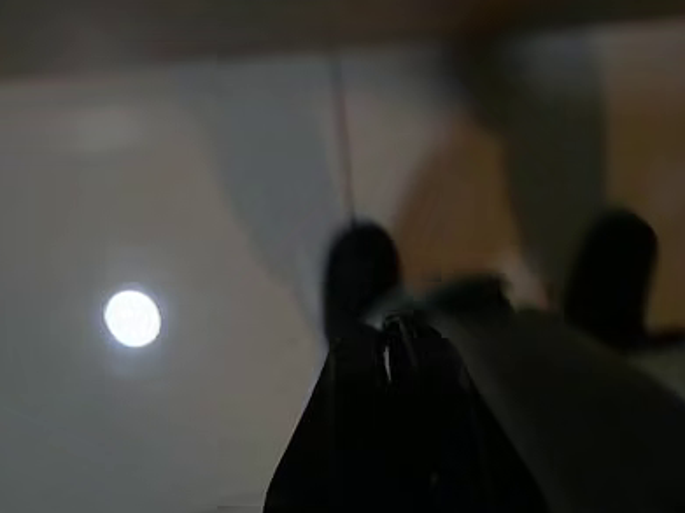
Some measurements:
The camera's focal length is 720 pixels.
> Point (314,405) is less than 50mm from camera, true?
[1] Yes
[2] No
2
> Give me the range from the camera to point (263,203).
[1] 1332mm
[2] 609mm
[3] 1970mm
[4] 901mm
2
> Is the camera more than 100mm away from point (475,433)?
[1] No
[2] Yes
1
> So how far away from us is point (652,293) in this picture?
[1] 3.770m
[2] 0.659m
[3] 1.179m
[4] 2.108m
2
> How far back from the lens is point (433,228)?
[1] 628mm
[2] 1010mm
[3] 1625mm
1
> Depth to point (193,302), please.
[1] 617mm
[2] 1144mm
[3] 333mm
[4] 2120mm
1
